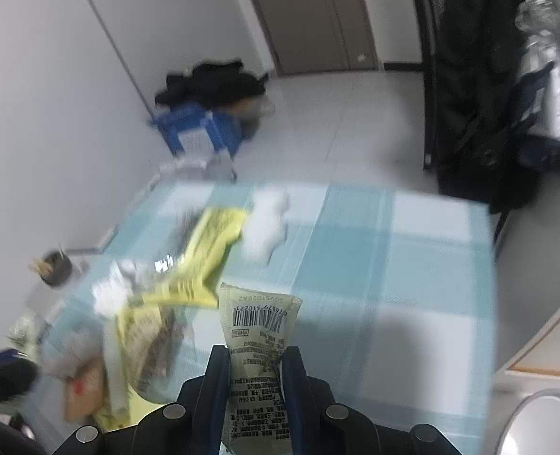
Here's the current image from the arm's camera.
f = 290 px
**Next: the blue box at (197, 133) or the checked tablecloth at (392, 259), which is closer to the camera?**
the checked tablecloth

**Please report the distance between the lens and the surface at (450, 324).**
approx. 17.3 cm

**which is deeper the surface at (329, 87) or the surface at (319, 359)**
the surface at (329, 87)

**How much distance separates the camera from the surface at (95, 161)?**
approx. 96.3 cm

